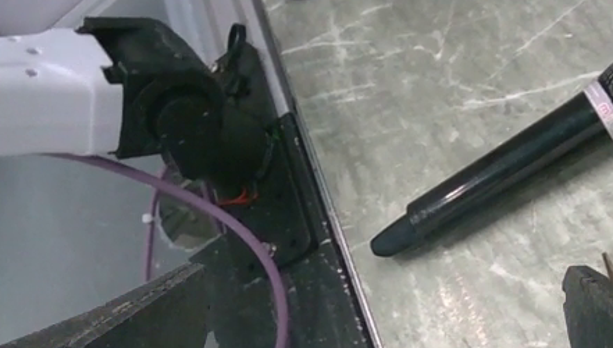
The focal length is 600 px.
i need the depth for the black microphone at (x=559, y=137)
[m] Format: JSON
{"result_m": 0.334}
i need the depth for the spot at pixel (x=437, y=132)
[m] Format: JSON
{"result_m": 0.416}
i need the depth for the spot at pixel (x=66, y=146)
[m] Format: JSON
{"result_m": 0.374}
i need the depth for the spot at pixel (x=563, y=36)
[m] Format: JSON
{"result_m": 0.380}
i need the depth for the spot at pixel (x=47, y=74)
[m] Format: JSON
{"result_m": 0.355}
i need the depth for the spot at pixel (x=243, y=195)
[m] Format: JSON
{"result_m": 0.483}
